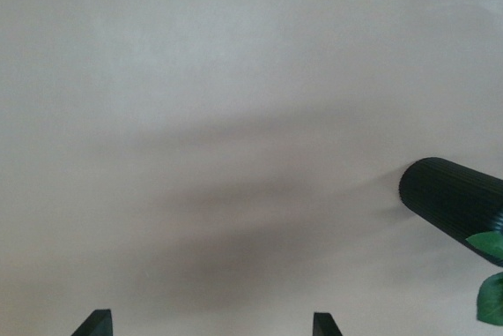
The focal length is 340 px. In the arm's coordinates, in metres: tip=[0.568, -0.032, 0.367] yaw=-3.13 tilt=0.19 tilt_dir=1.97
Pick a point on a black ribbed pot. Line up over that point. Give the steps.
Black ribbed pot: pixel (452, 198)
Going straight down, the gripper lands at: (210, 163)
Gap right in the picture ≈ 0.310 m
Gap up in the picture ≈ -0.029 m
Picture right, in the arm's axes = (cos(yaw), sin(yaw)) = (cos(-3.13), sin(-3.13)) = (-1.000, -0.012)
Picture up, in the arm's axes = (-sin(yaw), cos(yaw)) = (0.012, -1.000)
Move = gap right × picture right + gap up × picture up = 0.310 × (-1.000, -0.012) + (-0.029) × (0.012, -1.000) = (-0.310, 0.025) m
Goal = tip + move = (0.568, -0.032) + (-0.310, 0.025) = (0.258, -0.007) m
Distance to move = √((-0.310)² + 0.025²) = 0.311 m
Lined up to begin with (within 0.02 m)? 0.311 ≥ 0.02, so no
